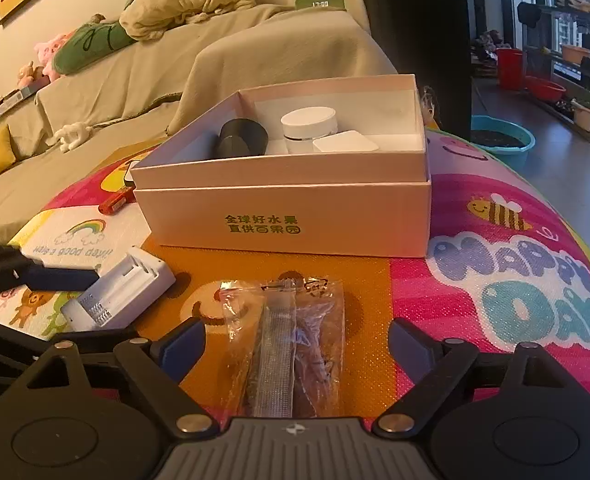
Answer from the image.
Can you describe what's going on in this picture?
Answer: A black gripper reaches toward a small clear plastic packet on a colorful cartoon-patterned surface, with an open box behind it and a covered sofa in the background.
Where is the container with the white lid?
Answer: It is inside the open box, next to a black cylindrical object.
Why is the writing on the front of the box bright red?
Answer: It isn't red; the writing is dark green.
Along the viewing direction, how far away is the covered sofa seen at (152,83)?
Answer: ~104.1 cm.
